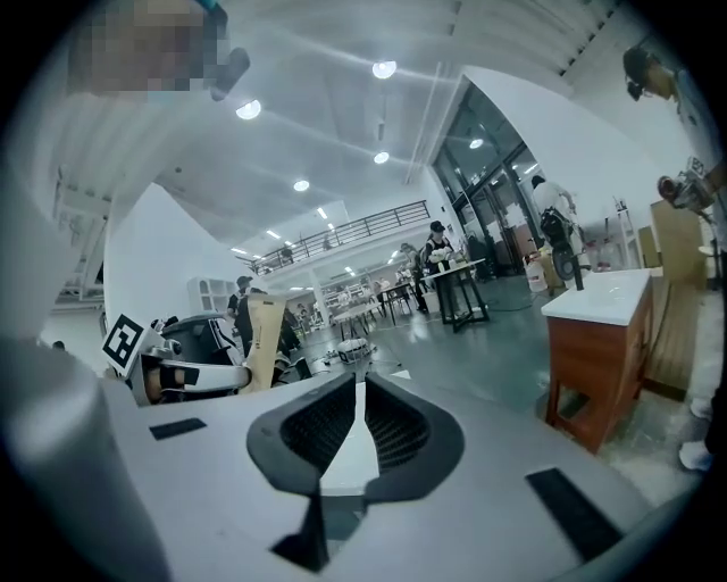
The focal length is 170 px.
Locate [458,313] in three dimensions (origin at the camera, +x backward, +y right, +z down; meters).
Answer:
(-2.664, 1.667, 0.400)

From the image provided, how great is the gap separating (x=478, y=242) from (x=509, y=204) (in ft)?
5.111

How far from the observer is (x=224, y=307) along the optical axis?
9.658 feet

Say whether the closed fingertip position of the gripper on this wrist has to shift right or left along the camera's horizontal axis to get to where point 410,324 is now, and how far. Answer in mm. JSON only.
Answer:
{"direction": "right", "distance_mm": 982}

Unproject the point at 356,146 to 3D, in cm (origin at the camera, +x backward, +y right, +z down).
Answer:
(-477.8, -12.5, -481.4)

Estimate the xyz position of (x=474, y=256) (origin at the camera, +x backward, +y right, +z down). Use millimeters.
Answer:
(-4541, 3420, -996)

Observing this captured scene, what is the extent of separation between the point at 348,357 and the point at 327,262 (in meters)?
4.964

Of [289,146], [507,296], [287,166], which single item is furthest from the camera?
[287,166]

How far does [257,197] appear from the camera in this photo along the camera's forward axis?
5.562m

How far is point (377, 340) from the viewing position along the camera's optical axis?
2905 mm

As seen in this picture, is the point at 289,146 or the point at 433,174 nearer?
the point at 289,146

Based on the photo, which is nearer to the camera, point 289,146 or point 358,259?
point 289,146

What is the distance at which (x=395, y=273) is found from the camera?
625.9 cm

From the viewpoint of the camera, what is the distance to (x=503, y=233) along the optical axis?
3.726 meters

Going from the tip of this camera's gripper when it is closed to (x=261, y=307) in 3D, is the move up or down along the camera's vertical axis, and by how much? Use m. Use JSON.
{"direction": "up", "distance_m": 0.031}

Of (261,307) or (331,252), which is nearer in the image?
(261,307)

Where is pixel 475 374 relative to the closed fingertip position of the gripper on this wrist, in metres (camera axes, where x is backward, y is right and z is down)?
(-0.992, 0.896, 0.602)

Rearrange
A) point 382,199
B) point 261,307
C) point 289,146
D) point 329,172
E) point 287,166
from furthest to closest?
point 382,199, point 329,172, point 287,166, point 289,146, point 261,307

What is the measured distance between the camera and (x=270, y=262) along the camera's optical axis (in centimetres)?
698.4

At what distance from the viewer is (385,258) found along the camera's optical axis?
6.576m

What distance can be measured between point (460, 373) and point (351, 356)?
4.735ft

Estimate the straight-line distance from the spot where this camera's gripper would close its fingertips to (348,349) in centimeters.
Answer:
232.0

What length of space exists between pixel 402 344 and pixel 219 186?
7301 mm

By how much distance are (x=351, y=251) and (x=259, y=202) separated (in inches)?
166.35

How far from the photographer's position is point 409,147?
16.787 feet

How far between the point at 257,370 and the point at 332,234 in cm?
718.1

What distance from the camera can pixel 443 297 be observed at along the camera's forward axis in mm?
2415
